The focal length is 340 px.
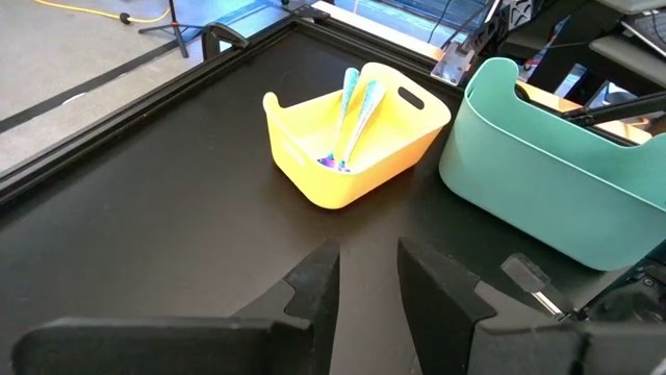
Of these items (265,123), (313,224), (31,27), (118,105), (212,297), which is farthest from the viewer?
(31,27)

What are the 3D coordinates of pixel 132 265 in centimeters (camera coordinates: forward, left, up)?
(28.8, 17.5, -6.4)

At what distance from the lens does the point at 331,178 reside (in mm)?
311

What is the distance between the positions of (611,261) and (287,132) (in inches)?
14.53

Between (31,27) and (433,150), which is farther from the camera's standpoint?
(31,27)

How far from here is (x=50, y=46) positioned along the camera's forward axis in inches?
70.85

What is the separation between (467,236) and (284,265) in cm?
20.9

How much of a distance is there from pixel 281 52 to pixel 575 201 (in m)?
0.474

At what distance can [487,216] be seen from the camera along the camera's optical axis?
40.9 centimetres

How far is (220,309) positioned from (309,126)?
241mm

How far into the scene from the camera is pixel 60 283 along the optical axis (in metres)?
0.268

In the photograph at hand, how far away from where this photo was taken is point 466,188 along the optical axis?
401 mm

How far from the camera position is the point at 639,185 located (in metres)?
0.426

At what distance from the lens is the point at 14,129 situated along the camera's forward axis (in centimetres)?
140.5

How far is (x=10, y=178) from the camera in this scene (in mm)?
306

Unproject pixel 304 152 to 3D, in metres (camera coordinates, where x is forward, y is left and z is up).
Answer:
(0.312, 0.029, 0.035)

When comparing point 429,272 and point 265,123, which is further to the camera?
point 265,123
